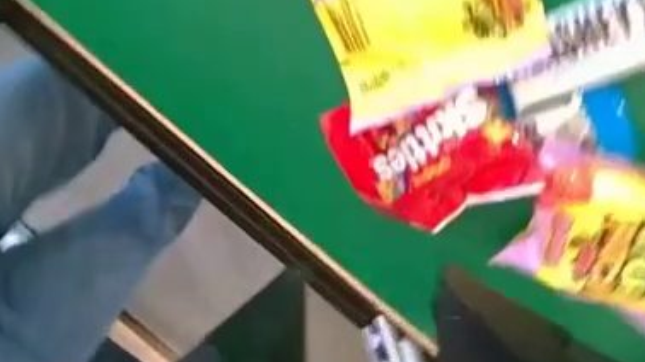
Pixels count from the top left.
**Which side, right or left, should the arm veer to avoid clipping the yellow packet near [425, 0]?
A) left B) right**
A

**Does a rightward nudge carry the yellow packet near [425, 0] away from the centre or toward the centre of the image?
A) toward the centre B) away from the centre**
B

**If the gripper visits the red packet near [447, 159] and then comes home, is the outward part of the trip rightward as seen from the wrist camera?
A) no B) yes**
B

